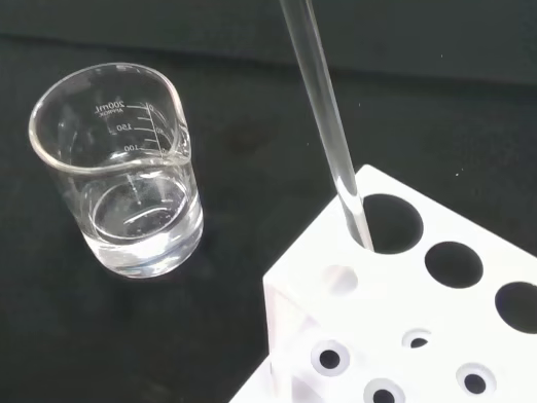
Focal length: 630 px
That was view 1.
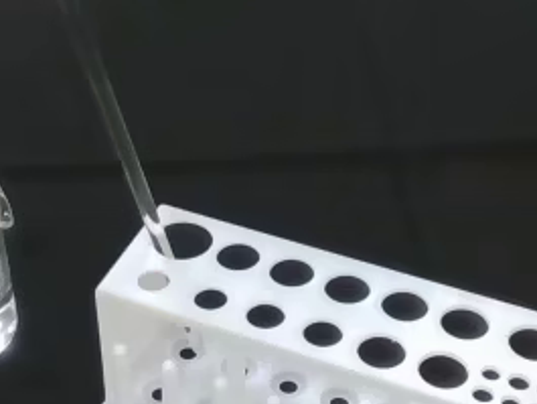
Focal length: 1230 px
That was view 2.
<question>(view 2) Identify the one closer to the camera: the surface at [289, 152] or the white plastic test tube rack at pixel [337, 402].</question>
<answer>the white plastic test tube rack at pixel [337, 402]</answer>
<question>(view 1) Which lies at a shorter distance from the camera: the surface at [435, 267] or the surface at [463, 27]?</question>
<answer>the surface at [435, 267]</answer>
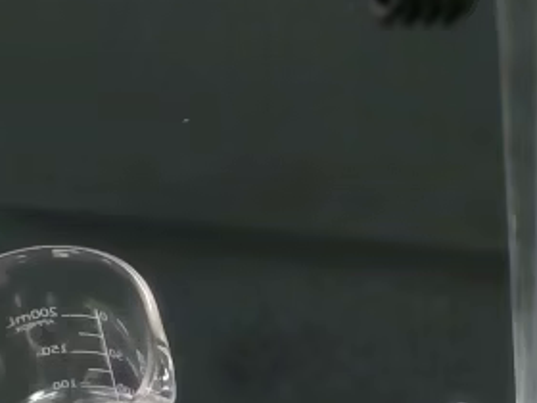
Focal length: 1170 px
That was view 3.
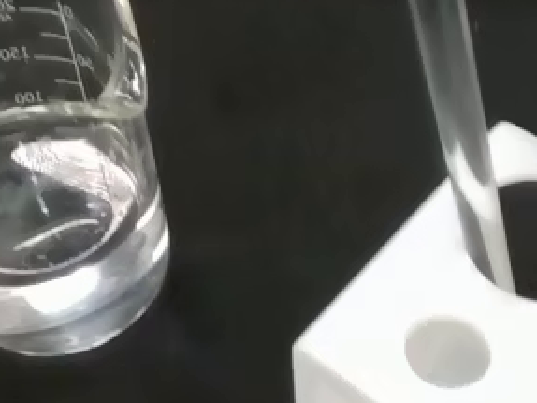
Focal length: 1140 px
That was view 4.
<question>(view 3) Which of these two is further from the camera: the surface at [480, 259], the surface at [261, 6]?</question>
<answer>the surface at [261, 6]</answer>
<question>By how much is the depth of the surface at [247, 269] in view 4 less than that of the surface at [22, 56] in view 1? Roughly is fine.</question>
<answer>12cm</answer>
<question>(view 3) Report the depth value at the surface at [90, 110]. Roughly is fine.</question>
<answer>56cm</answer>
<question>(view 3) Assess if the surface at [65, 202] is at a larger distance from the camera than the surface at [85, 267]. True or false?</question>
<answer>true</answer>
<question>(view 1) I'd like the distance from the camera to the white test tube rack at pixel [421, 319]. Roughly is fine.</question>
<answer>23cm</answer>
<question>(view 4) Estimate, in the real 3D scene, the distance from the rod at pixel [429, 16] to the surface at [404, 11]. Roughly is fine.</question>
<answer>21cm</answer>
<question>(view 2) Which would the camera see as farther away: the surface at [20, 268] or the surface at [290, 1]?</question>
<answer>the surface at [290, 1]</answer>
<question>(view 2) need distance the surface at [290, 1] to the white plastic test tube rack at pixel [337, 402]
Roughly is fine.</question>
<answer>47cm</answer>
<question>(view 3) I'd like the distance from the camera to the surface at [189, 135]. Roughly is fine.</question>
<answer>54cm</answer>
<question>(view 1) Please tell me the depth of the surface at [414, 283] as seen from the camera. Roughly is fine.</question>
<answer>24cm</answer>
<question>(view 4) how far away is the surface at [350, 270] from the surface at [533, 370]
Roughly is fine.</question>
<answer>12cm</answer>
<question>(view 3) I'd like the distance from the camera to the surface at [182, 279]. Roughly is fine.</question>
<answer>47cm</answer>
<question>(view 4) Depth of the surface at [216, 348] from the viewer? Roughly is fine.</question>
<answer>31cm</answer>
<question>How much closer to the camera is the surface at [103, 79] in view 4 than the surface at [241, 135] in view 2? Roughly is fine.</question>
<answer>53cm</answer>
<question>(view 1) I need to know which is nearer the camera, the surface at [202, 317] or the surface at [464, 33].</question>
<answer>the surface at [202, 317]</answer>
